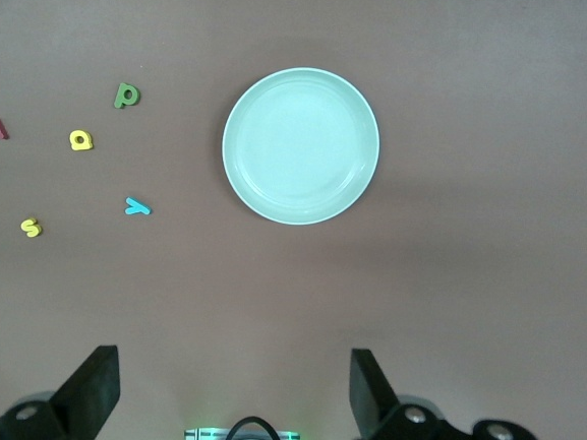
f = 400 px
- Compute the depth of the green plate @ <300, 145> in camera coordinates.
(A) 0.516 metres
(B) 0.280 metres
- A
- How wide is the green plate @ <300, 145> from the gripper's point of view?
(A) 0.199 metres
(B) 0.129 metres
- A
